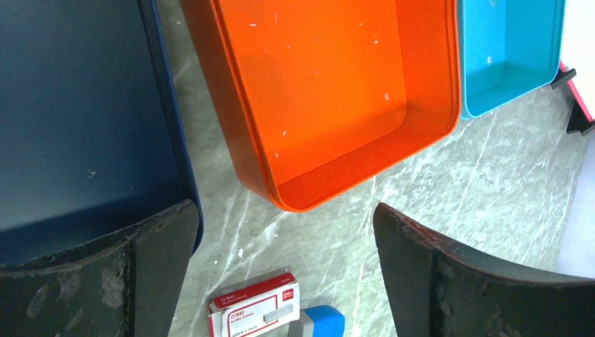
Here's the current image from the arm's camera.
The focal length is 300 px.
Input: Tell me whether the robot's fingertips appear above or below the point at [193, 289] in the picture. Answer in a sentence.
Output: In the picture, the robot's fingertips are above the point at [193, 289].
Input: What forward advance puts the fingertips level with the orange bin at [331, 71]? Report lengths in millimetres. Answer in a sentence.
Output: To be level with the orange bin at [331, 71], the gripper must still advance 137 millimeters.
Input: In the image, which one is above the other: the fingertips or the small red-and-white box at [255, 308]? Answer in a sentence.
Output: The fingertips appear above the small red-and-white box at [255, 308] in the image.
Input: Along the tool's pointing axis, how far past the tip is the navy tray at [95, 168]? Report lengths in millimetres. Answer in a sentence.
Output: To be level with the navy tray at [95, 168], the gripper must still advance 29 millimeters.
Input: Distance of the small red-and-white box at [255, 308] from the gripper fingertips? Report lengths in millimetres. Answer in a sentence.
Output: The gap between the jaw tips and the small red-and-white box at [255, 308] is about 127 millimeters.
